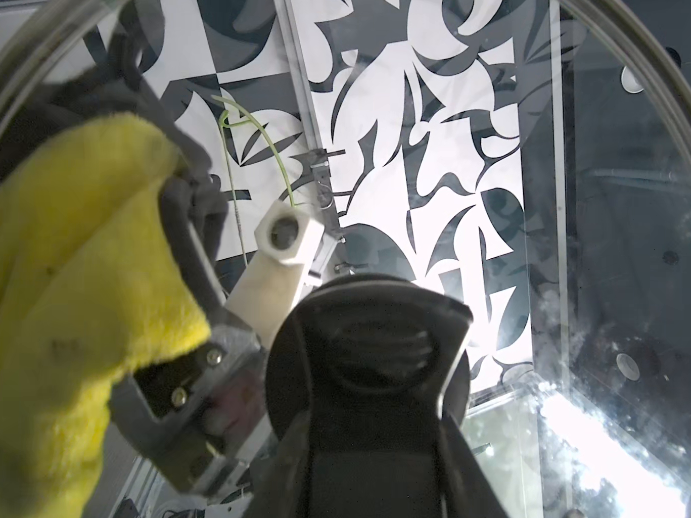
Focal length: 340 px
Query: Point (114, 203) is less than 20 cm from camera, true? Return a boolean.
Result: true
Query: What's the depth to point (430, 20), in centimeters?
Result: around 68.1 cm
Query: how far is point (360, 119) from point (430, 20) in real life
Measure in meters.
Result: around 0.244 m
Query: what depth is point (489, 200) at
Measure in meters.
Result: around 0.805 m
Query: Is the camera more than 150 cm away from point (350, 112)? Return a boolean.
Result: false
